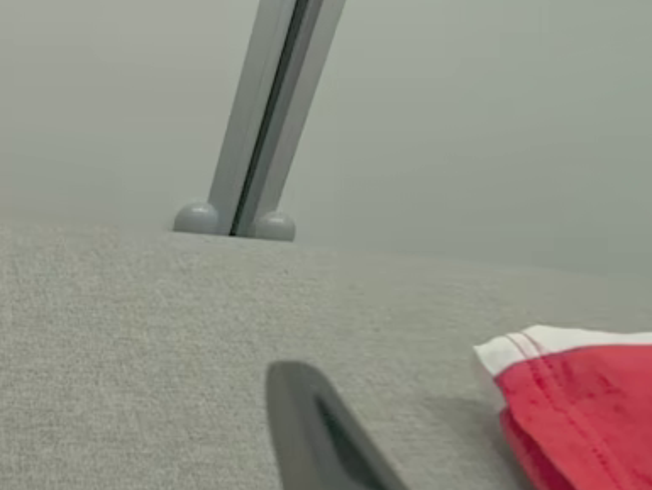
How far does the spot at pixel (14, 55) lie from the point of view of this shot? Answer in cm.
61.8
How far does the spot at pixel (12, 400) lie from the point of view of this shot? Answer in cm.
23.6
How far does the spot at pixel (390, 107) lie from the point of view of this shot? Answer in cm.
75.6
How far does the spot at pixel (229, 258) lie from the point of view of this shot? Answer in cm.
38.4
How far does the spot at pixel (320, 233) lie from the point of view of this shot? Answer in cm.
79.6
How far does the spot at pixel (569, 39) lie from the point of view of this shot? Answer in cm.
77.9
